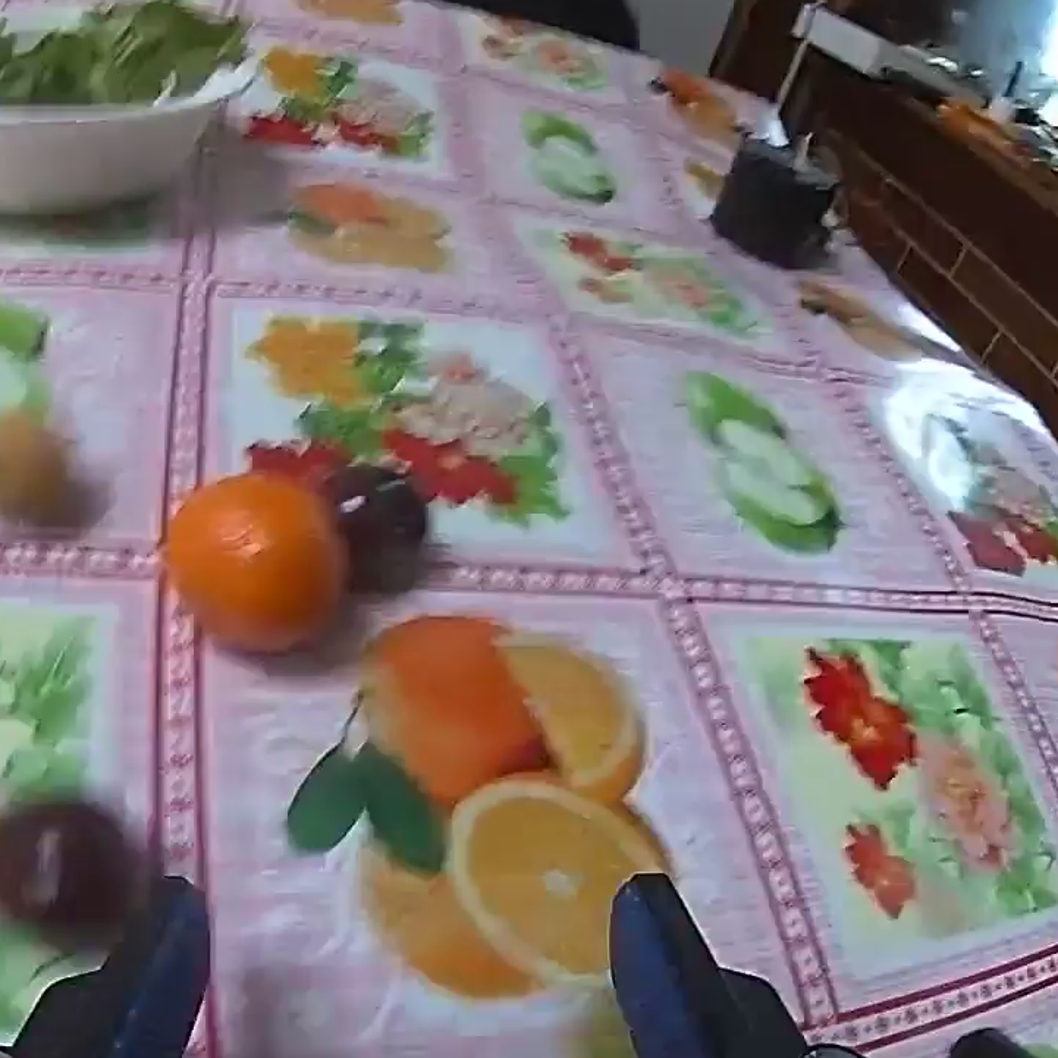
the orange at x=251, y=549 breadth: 3.3 cm
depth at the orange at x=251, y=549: 17.0 cm
